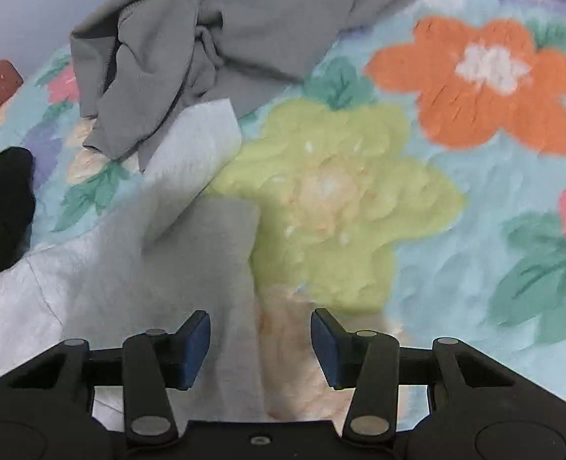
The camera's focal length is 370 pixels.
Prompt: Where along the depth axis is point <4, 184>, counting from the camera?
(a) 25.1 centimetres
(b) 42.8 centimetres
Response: a

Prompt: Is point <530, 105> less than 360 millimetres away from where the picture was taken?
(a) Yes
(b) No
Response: a

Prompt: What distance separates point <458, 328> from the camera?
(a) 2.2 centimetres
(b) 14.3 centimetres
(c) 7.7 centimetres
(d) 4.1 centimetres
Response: b

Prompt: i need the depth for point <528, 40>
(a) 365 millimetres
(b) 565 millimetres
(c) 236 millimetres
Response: c

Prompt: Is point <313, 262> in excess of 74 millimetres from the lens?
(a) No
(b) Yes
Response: b

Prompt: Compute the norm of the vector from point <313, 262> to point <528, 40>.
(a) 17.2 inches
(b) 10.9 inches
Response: b

